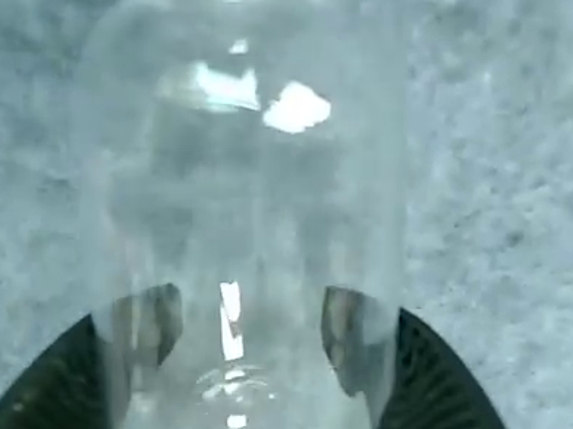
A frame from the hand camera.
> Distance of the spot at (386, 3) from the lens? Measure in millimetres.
108
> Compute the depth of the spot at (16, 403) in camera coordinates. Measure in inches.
4.2
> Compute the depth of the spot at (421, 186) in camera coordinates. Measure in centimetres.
12.4
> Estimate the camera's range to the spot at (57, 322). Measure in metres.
0.137
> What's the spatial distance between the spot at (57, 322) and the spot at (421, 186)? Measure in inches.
3.1
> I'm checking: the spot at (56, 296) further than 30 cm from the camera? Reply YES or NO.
NO
